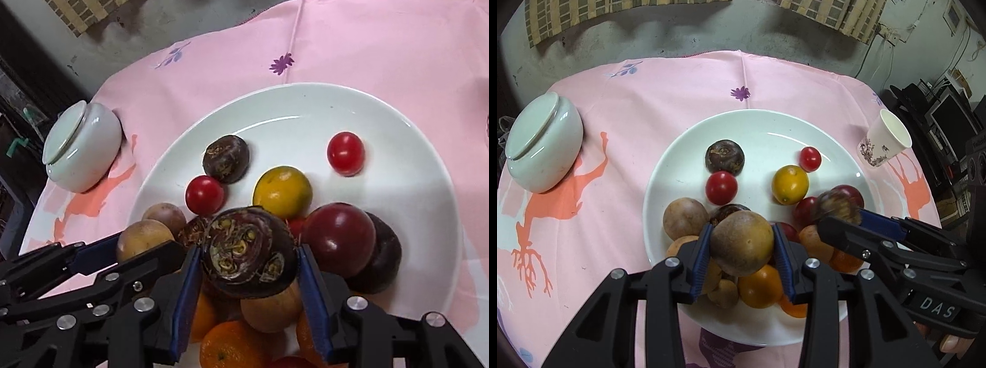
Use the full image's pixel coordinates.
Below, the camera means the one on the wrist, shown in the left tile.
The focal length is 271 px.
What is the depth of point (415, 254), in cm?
14.0
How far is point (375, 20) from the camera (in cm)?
24.7
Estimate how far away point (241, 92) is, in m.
0.278
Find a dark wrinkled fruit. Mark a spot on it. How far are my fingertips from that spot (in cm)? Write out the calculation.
Where the fingertips would meet: pixel (253, 258), depth ≈ 12.9 cm
Dark wrinkled fruit: pixel (247, 250), depth ≈ 10.6 cm
Forward = object depth - fingertip depth = 10.6 - 12.9 = -2.3 cm
Right of the fingertips ≈ -0.3 cm
Down from the fingertips ≈ -1.0 cm
Total distance = √(forward² + right² + down²) = √((-2.3)² + (-0.3)² + (-1.0)²) = 2.5 cm
